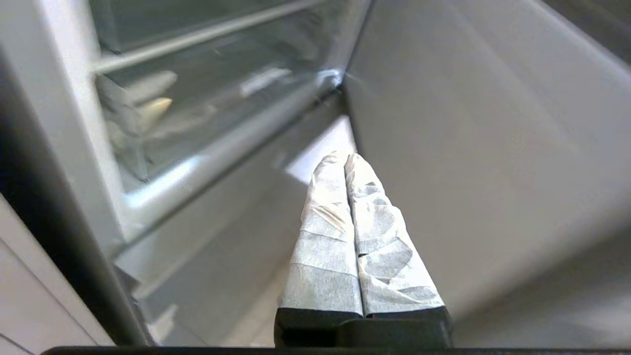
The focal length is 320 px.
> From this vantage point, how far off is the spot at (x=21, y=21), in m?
Its depth is about 0.184 m.
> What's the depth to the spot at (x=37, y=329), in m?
The depth is 0.397 m.
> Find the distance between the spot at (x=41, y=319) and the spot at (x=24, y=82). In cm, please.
Around 33.0 cm, point to point.
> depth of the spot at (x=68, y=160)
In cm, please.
Close to 25.6 cm.
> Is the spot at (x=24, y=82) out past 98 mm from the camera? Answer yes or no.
Yes.
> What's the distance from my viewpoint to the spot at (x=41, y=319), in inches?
It's roughly 15.2 in from the lens.
